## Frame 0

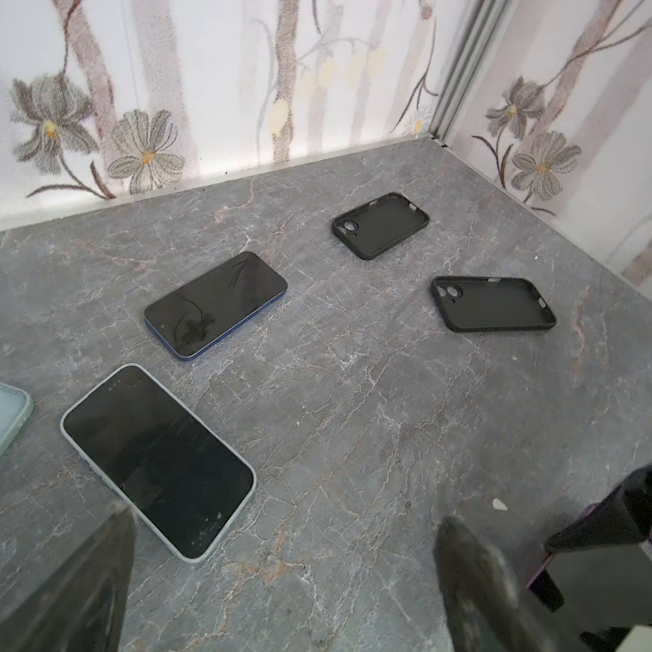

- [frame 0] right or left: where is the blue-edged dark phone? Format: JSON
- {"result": "left"}
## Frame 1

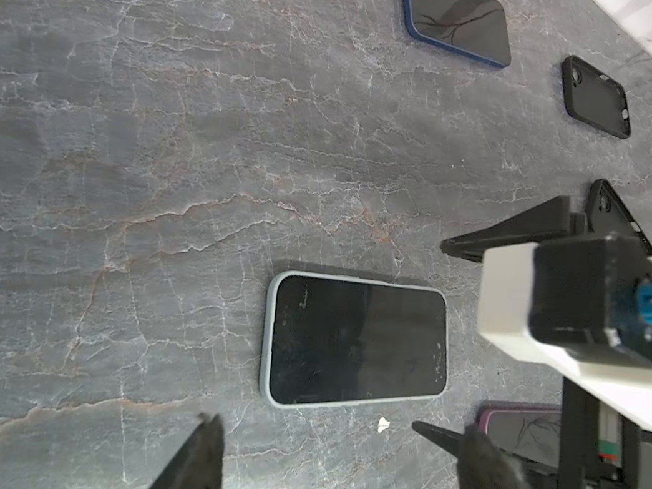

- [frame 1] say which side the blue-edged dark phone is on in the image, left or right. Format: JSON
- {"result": "right"}
